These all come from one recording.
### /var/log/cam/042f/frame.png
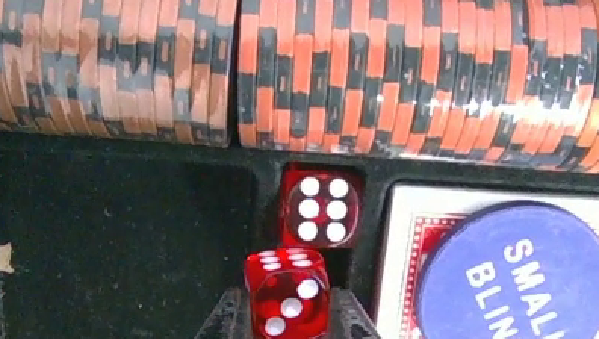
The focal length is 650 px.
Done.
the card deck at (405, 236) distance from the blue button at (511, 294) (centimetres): 2.9
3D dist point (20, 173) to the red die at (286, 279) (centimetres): 7.3
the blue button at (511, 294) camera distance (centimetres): 15.2
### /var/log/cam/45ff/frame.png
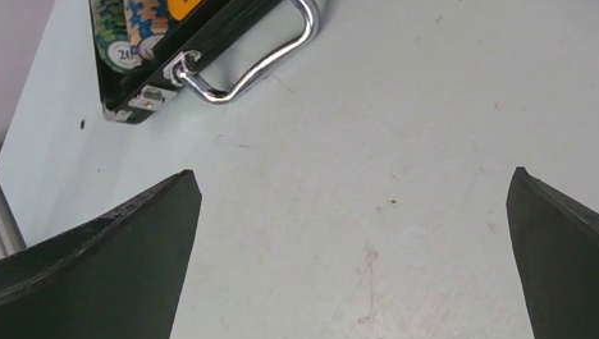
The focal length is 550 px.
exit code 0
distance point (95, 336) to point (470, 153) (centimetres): 19.9
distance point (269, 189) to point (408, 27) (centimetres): 13.4
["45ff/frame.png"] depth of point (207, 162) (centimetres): 39.9
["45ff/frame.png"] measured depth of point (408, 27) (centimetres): 28.4
